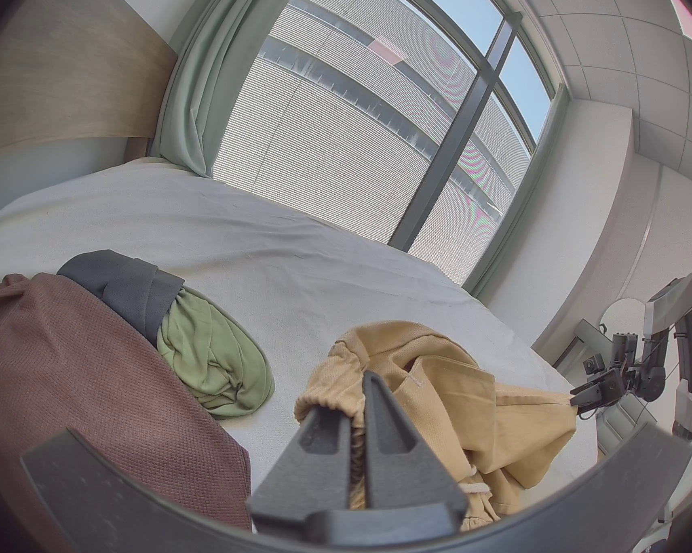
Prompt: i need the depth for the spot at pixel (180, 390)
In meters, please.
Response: Looks like 0.13 m.

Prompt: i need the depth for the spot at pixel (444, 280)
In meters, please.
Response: Looks like 1.24 m.

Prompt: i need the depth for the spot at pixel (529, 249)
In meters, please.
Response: Looks like 1.57 m.

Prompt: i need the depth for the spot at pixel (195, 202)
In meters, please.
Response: Looks like 0.50 m.

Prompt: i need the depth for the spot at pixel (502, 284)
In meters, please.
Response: Looks like 1.75 m.

